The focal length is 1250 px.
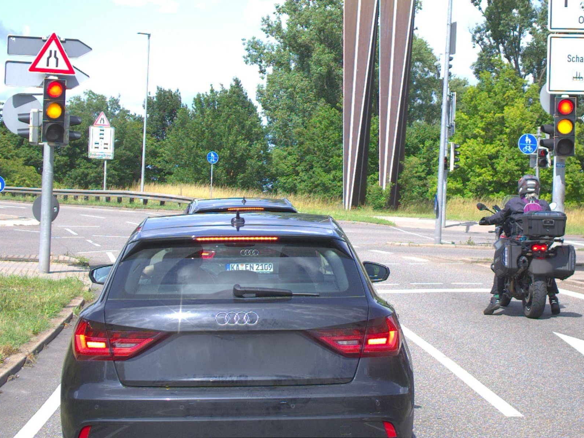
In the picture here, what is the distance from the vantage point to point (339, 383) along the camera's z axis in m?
5.71

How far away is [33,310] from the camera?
47.3 ft

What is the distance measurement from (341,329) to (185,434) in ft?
2.82

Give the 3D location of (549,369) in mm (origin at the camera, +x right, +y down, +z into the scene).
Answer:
(2254, 1316, 10968)

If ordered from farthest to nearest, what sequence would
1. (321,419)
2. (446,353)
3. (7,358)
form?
(446,353)
(7,358)
(321,419)

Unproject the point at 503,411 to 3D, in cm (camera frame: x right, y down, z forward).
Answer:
(148, 134, 880)

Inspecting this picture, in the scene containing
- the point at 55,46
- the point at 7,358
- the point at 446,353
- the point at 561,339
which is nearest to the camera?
the point at 7,358

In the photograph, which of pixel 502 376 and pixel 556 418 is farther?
pixel 502 376

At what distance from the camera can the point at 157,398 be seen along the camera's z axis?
5648mm

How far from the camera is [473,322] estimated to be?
1476 cm

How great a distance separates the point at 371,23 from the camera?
212 feet

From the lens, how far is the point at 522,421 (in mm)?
8441

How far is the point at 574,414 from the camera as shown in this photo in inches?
342

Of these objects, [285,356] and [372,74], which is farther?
[372,74]

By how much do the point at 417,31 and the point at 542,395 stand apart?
182 feet

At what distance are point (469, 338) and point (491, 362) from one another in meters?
1.85

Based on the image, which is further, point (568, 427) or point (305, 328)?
point (568, 427)

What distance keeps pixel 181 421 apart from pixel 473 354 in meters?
6.46

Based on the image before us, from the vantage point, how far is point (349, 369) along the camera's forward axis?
18.8 feet

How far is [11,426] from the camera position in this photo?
8323mm

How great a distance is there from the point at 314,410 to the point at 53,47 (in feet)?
56.4

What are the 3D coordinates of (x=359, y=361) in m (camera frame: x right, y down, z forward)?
(0.31, 0.66, 5.80)

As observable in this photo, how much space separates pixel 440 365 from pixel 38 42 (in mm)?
13363
